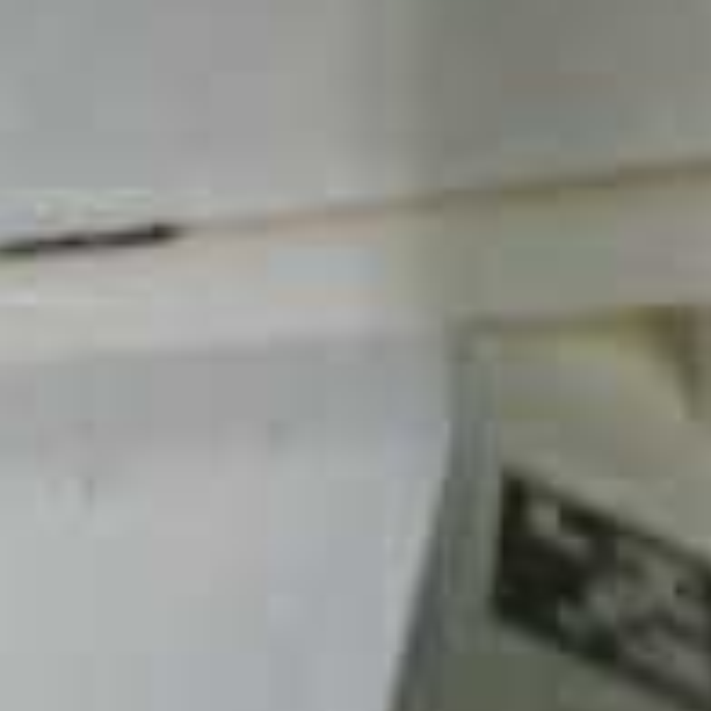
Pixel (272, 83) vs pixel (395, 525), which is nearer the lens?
Pixel (272, 83).
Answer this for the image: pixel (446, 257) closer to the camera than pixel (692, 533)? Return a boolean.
False
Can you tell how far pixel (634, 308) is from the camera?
4.8in.
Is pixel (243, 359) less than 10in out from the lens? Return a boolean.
True
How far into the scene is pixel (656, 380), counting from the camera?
4.9in.
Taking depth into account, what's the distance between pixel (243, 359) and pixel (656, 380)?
2.3in.
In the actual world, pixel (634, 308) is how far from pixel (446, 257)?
0.8in.
